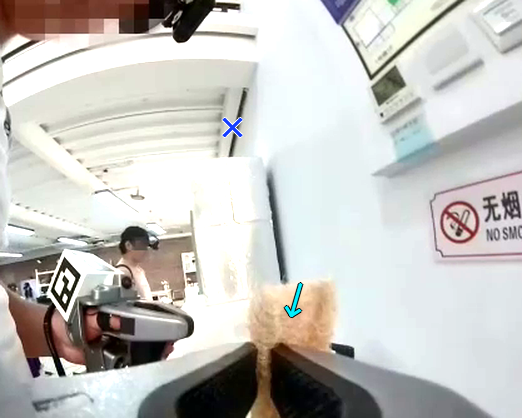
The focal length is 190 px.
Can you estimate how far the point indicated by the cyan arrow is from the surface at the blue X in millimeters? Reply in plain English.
Just about 2004 mm.

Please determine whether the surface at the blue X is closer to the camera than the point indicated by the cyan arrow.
Nope

